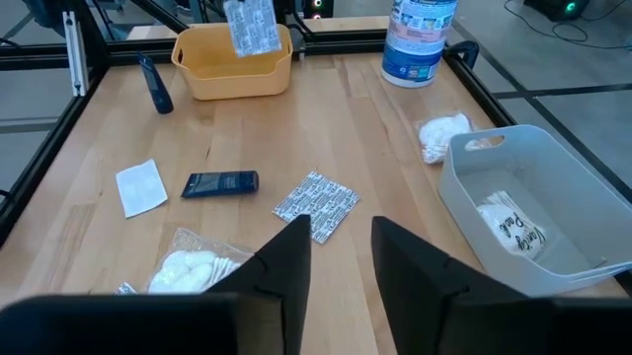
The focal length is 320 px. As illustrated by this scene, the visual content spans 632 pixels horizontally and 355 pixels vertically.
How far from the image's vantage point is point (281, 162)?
48.2 cm

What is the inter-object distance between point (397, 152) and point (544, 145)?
0.19 meters

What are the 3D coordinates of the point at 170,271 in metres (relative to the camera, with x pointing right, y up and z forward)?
(-0.154, -0.102, 0.340)

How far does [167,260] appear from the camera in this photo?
0.35 m

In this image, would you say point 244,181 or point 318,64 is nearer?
point 244,181

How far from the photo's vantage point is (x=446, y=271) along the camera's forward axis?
0.07 metres

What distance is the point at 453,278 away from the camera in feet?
0.21

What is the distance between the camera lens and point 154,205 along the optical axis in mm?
425

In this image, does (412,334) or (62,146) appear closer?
(412,334)

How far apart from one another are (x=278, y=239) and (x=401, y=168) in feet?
1.37

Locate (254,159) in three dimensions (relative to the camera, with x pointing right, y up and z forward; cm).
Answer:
(-9.1, 2.6, 48.6)

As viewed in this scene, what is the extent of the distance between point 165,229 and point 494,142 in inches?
17.95

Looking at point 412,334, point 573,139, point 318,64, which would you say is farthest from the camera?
point 573,139

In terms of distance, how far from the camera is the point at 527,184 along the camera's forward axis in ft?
1.46

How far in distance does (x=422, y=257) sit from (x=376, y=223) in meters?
0.03

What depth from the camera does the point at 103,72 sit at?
64.5cm

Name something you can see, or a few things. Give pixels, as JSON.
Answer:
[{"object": "yellow tray", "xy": [236, 71]}]

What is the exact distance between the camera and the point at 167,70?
0.65m
